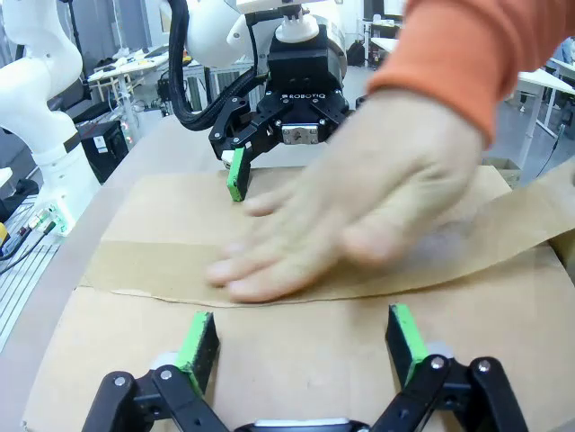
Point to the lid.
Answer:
[296,334]

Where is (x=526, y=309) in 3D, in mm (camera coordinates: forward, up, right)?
(140, -47, 130)

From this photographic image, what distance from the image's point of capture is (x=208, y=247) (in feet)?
0.700

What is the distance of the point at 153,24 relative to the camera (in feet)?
13.962

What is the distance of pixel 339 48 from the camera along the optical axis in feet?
0.900

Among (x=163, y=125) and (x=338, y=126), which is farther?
(x=163, y=125)

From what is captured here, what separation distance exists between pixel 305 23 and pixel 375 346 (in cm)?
24.3

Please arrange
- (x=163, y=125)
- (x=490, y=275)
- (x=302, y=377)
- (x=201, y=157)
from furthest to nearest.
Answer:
(x=163, y=125), (x=201, y=157), (x=490, y=275), (x=302, y=377)

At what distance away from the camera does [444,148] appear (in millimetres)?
134

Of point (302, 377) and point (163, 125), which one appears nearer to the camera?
point (302, 377)

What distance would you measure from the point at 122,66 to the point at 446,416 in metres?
2.370

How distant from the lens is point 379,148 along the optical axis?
0.489 feet

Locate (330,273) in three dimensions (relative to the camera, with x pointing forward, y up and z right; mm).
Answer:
(190, -29, 25)

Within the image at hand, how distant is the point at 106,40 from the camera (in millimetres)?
3592

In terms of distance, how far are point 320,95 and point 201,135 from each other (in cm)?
39.5

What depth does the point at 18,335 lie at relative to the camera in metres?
0.266

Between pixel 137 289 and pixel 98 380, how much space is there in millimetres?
69

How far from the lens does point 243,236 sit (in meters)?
0.207
